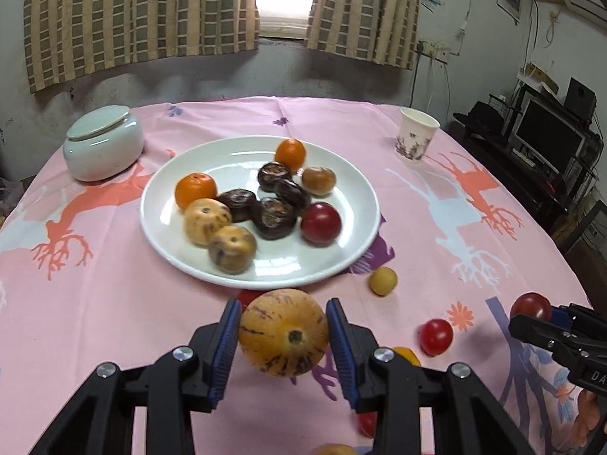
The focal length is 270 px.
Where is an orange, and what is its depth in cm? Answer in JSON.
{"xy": [192, 187], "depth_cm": 25.3}
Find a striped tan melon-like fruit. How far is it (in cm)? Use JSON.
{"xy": [283, 327], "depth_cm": 10.6}
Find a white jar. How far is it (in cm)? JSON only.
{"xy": [104, 141], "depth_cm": 28.6}
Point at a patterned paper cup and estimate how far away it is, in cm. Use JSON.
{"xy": [417, 129], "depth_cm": 35.9}
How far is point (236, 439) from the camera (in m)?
0.14
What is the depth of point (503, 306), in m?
0.22
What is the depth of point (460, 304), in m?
0.22
